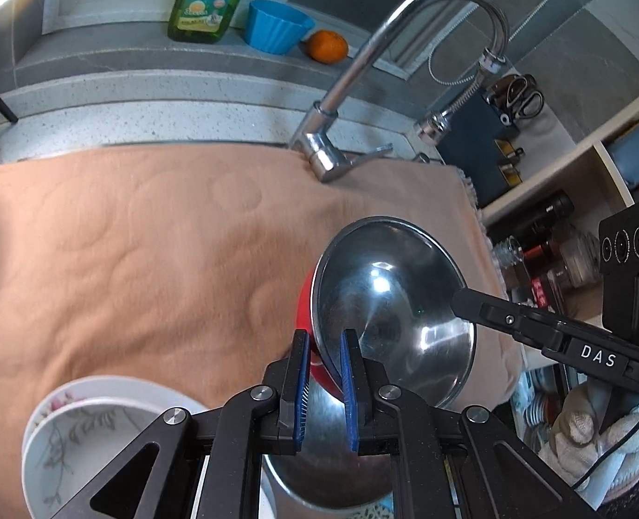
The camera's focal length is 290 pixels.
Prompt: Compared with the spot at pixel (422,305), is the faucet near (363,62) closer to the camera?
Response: No

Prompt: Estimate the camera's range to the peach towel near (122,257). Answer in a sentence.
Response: Along the camera's viewing axis, the peach towel near (122,257) is 0.191m out.

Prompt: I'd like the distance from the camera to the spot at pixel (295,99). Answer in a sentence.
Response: The scene depth at the spot at pixel (295,99) is 0.412m.

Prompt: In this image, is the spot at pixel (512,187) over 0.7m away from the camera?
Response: No

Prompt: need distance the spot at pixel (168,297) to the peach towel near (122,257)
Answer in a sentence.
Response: The distance separating the spot at pixel (168,297) and the peach towel near (122,257) is roughly 0.054m.

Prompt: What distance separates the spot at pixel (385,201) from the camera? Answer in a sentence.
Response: The z-distance from the camera to the spot at pixel (385,201) is 0.383m.

